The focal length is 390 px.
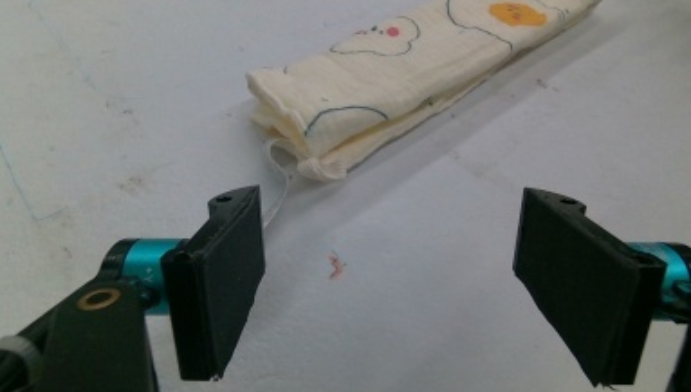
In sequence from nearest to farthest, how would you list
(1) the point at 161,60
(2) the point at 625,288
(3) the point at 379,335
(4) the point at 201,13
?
(2) the point at 625,288
(3) the point at 379,335
(1) the point at 161,60
(4) the point at 201,13

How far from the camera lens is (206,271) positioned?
0.071m

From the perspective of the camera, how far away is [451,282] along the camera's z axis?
0.167 meters

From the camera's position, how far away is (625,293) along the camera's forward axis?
0.068m

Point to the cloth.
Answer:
[421,62]

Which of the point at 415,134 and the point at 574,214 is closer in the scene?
the point at 574,214

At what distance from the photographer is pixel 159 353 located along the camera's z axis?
14.1 cm

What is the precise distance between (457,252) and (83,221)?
17.0 cm

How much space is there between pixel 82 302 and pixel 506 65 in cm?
27.6

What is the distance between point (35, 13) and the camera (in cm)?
28.1

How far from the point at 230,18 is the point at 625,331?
0.300 meters

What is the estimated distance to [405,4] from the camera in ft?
1.028

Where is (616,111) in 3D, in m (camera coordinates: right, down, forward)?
(0.171, -0.054, 0.242)

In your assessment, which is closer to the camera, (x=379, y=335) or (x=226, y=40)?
(x=379, y=335)

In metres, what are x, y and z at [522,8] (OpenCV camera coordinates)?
(0.121, -0.128, 0.262)

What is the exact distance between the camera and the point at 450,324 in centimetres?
15.6

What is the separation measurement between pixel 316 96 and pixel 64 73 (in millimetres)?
171

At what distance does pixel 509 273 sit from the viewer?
0.171 metres
